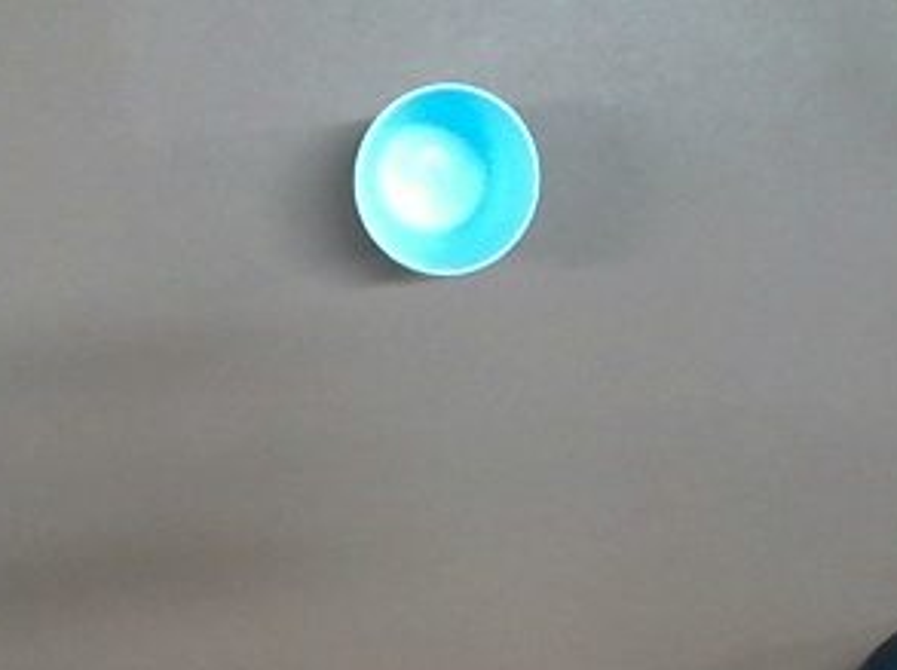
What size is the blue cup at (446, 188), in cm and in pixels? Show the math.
Actual size ≈ 8.5 cm
Endpoints: (446, 84), (446, 276)
Size in the image = 276 - 84 = 192 px
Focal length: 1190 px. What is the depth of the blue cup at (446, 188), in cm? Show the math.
Depth = focal length * actual size / size in the image = 1190 * 8.5 / 192 = 52.7 cm
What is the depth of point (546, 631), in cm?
62.9
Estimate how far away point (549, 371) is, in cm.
59.1
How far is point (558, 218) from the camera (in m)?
0.57
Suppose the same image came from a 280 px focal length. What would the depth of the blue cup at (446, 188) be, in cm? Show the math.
Depth = focal length * actual size / size in the image = 280 * 8.5 / 192 = 12.4 cm
